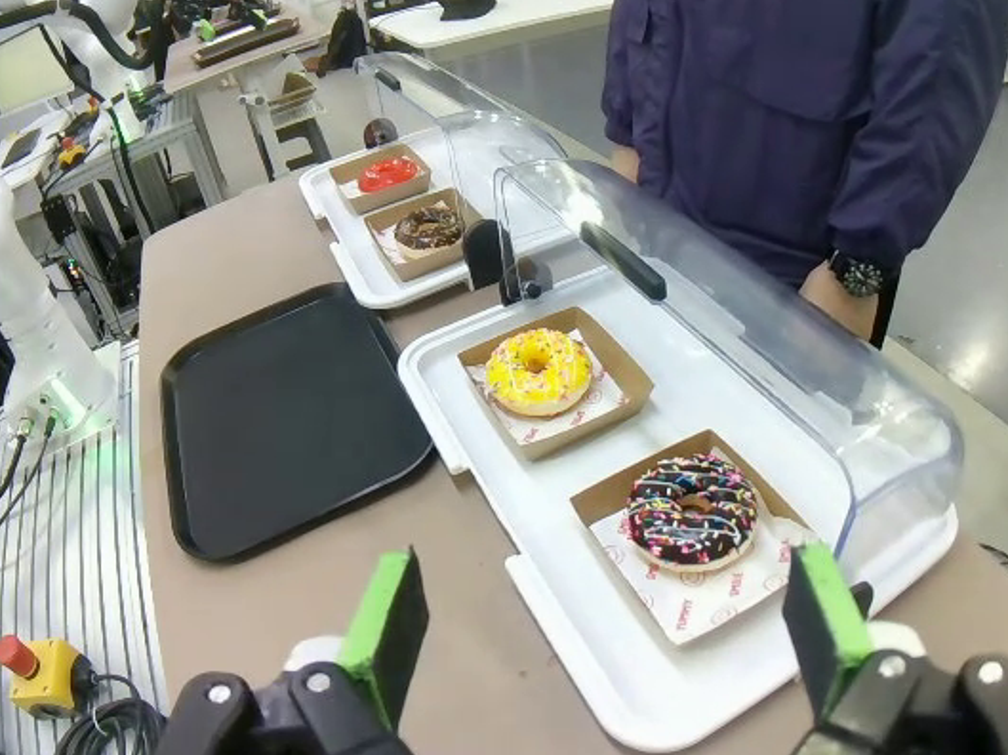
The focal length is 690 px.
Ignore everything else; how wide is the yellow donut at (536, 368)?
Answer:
8.8 centimetres
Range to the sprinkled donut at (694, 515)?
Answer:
45.1 centimetres
